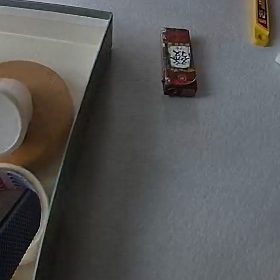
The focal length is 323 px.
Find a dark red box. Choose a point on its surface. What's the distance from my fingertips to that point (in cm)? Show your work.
Where the fingertips would meet: at (174, 182), depth ~ 13.1 cm
Dark red box: at (179, 62), depth ~ 24.2 cm
Ahead = object depth - fingertip depth = 24.2 - 13.1 = 11.1 cm
Right of the fingertips ~ 0.4 cm
Down from the fingertips ~ -6.2 cm
Straight-line distance = sqrt(ahead**2 + right**2 + down**2) = sqrt(11.1**2 + 0.4**2 + (-6.2)**2) = 12.7 cm
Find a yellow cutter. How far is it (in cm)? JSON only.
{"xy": [260, 13], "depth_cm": 30.3}
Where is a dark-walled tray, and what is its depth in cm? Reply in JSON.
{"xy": [83, 108], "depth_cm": 18.5}
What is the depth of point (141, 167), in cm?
20.0
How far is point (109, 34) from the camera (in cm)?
22.9
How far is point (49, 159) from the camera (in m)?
0.18
